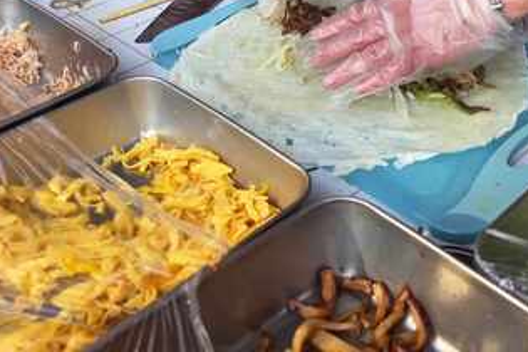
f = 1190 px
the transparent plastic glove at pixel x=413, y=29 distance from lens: 102.1 cm
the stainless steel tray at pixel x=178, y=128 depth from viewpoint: 103.3 cm
